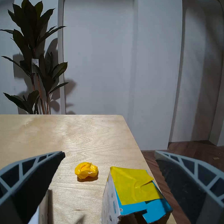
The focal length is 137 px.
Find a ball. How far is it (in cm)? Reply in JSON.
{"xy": [87, 171], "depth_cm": 20.2}
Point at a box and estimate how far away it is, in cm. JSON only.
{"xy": [133, 190], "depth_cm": 11.8}
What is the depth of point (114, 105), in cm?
171.0
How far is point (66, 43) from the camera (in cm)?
147.4
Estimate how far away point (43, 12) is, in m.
1.193
